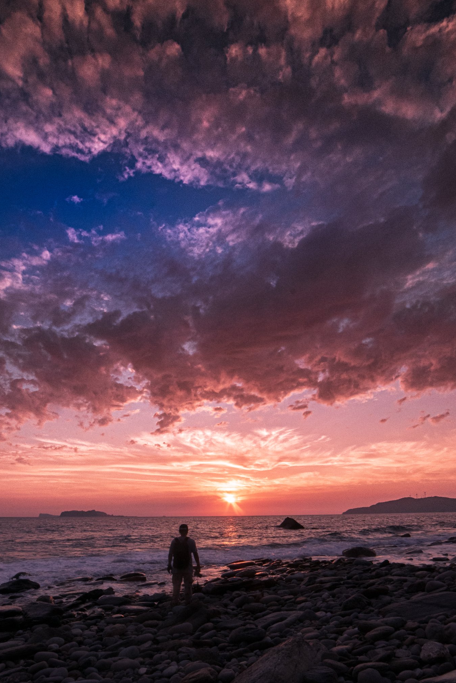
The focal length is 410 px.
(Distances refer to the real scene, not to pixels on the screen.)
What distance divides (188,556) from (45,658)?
17.8ft

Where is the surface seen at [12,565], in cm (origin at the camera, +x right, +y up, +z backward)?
(-1379, -1446, -2654)

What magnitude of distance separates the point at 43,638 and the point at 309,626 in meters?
6.37

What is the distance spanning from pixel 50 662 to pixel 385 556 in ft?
75.8

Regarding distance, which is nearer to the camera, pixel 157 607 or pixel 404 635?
pixel 404 635

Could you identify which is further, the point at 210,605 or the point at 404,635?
the point at 210,605

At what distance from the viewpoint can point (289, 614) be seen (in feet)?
33.5

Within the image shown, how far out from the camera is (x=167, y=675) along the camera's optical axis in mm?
7273

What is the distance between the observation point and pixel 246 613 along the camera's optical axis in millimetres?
11579

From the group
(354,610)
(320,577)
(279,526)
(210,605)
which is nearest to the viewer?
(354,610)

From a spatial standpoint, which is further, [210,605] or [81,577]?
[81,577]

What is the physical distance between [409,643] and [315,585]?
780 centimetres

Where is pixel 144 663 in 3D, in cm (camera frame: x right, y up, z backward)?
(-162, -629, -800)

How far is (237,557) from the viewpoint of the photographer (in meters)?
29.4

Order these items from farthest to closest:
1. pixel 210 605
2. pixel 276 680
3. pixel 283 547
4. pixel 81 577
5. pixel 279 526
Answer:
pixel 279 526
pixel 283 547
pixel 81 577
pixel 210 605
pixel 276 680

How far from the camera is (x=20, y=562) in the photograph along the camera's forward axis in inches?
1105

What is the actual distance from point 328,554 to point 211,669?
1047 inches

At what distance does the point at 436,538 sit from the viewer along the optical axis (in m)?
38.9

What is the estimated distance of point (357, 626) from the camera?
8692 millimetres

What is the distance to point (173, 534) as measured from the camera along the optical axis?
207 feet

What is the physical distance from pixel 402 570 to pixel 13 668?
14.9 meters

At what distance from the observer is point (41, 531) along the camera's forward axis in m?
65.6

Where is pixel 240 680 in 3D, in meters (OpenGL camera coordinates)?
(0.20, -5.22, -6.30)
